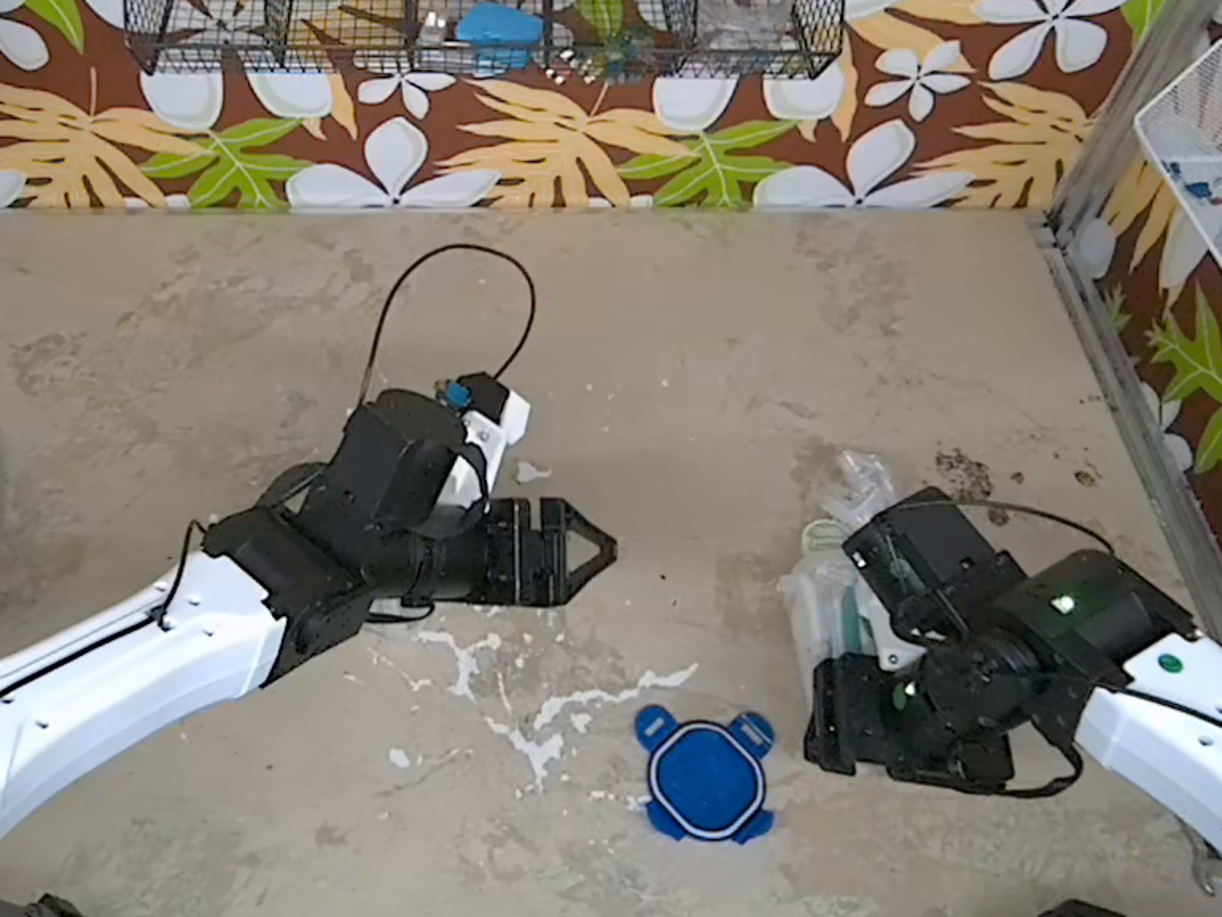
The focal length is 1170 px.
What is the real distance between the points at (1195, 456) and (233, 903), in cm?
92.4
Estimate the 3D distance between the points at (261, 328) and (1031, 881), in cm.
78.3
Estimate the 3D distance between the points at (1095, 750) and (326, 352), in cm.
74.0
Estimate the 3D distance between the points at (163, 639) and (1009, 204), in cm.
108.4
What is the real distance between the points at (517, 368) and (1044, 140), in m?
0.776
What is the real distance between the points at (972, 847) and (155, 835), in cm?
59.0
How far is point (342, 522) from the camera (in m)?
0.646
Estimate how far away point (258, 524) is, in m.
0.629
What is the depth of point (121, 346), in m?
1.128
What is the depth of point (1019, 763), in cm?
69.3
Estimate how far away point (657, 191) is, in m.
1.261
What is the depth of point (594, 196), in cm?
126.1
